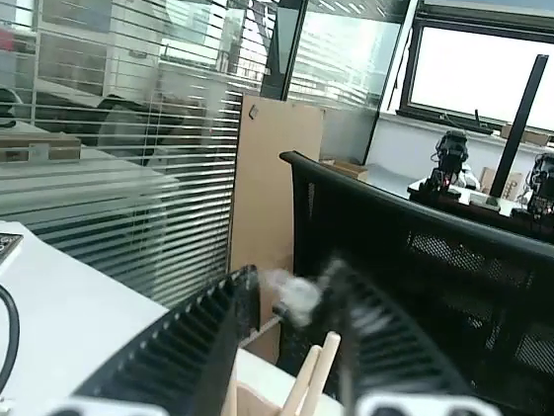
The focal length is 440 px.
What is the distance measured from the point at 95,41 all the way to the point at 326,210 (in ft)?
1.674

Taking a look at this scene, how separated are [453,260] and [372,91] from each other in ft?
5.081

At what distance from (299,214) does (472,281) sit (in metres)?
0.255

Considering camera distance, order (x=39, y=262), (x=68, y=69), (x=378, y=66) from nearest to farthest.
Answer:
(x=39, y=262) → (x=68, y=69) → (x=378, y=66)

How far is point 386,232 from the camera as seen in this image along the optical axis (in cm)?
53.8

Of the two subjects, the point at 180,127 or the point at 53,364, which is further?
the point at 180,127

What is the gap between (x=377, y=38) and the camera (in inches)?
71.11

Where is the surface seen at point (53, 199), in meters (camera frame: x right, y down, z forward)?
(-0.389, -0.016, 0.785)

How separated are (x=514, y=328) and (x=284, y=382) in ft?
0.861

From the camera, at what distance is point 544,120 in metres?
1.949

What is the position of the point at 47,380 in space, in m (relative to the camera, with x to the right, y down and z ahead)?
(-0.193, 0.146, 0.379)

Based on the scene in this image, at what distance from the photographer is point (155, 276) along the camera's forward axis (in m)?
1.041

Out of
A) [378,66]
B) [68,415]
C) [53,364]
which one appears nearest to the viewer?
[68,415]

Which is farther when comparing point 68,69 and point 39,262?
point 68,69

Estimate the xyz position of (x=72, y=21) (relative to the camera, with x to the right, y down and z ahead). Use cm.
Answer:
(-33.3, -30.4, 73.2)

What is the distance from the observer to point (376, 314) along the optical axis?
10.7cm

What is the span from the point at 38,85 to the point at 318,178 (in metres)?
0.481

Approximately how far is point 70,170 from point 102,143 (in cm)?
7.8

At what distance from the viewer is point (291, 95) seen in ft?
4.511

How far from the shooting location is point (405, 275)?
0.551 m

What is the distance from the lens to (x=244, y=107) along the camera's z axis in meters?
1.026

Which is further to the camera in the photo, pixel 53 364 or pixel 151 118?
pixel 151 118

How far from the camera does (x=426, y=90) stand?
2137mm
